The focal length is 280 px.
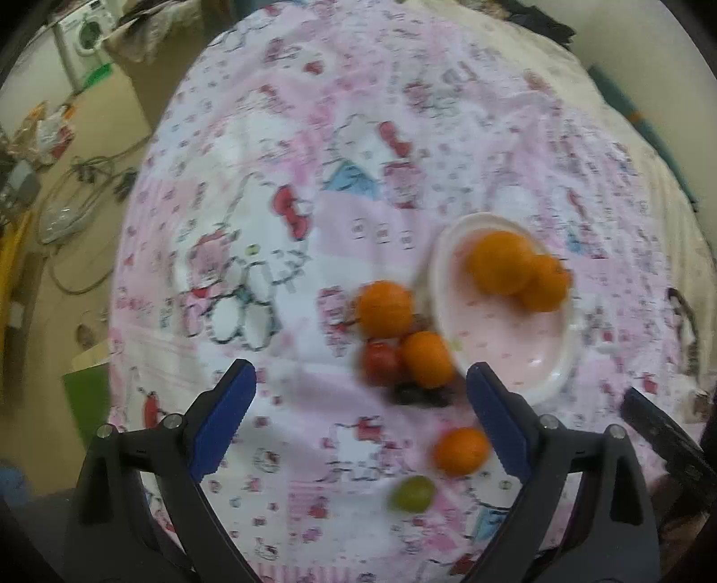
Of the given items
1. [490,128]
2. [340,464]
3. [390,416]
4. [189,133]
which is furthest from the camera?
[490,128]

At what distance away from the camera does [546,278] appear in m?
0.23

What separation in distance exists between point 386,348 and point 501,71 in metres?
0.69

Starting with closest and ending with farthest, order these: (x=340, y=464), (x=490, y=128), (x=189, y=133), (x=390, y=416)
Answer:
1. (x=340, y=464)
2. (x=390, y=416)
3. (x=189, y=133)
4. (x=490, y=128)

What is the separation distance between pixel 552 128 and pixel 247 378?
0.60m

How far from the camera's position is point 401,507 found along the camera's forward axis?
15.8 centimetres

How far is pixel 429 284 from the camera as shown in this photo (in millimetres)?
218

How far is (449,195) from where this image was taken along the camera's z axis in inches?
10.70

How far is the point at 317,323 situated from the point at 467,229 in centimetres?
17.0

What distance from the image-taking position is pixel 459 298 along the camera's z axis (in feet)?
0.81

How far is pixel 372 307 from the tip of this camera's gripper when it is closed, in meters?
0.07

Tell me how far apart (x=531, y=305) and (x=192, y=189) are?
350mm

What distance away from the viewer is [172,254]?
188mm

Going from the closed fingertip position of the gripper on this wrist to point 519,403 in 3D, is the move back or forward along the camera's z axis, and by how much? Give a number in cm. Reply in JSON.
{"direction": "back", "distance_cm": 5.4}

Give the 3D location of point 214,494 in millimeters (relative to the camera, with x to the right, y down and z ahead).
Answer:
(-102, 144, 132)

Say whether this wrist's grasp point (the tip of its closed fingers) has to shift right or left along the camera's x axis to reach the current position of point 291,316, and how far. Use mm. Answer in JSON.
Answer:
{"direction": "left", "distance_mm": 47}

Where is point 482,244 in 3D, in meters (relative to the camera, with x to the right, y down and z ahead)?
(0.115, -0.041, 0.238)

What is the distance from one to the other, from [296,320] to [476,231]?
193 mm

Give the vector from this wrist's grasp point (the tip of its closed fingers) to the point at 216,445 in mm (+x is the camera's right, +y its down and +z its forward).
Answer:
(-46, 16, -61)

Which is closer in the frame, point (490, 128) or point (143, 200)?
point (143, 200)

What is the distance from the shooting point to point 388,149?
27.0 centimetres

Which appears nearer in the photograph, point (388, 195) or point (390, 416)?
point (390, 416)

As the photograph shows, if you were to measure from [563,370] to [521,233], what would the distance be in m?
0.16

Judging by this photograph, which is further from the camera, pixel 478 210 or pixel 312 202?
pixel 478 210

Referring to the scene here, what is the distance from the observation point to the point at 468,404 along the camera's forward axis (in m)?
0.21

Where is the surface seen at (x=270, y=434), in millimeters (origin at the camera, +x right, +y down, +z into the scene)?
(-60, 99, 160)

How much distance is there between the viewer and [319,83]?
0.908 feet
